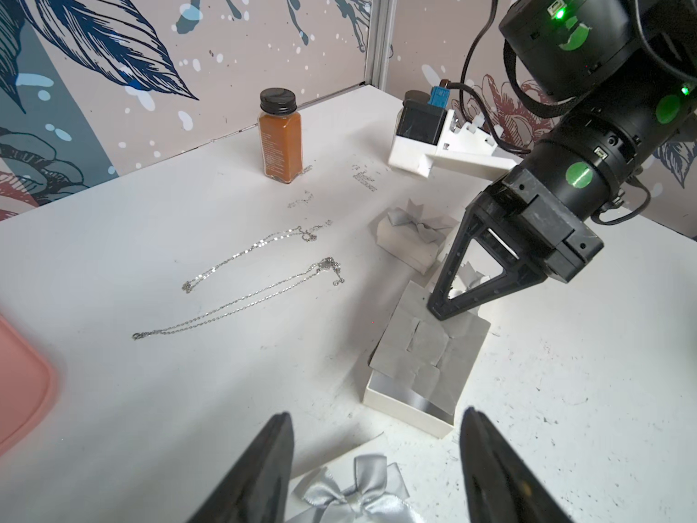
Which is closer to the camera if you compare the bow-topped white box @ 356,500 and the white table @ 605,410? The bow-topped white box
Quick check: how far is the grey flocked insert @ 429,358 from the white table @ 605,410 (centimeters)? 20 centimetres
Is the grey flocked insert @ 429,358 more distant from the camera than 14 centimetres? Yes
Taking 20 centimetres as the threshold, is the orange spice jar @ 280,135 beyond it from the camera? Yes
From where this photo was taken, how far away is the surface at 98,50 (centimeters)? 38 centimetres
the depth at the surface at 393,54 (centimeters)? 70 centimetres
